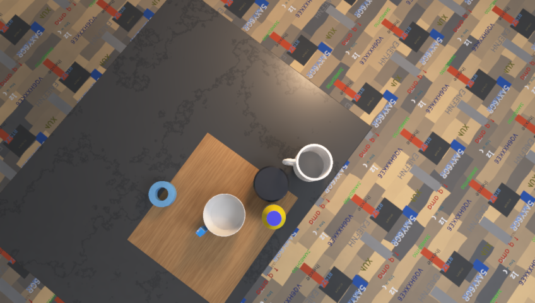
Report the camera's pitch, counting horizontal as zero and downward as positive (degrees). 83
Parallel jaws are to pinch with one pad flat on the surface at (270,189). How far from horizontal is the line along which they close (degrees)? 90
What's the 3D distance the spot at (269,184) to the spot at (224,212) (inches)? 5.1
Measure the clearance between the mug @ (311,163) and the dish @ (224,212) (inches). 5.1
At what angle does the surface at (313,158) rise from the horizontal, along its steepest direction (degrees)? 0
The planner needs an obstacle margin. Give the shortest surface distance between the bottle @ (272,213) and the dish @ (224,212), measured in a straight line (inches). 1.5
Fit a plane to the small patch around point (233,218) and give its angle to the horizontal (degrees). 0
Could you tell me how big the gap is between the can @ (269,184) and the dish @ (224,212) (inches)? 1.5
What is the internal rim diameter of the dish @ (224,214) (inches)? 3.7
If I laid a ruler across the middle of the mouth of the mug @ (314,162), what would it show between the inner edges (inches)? 2.8
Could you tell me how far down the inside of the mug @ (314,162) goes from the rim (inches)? 3.7
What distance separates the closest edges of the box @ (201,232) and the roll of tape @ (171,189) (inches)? 3.7
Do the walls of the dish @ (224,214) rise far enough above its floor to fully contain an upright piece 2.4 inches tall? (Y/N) N
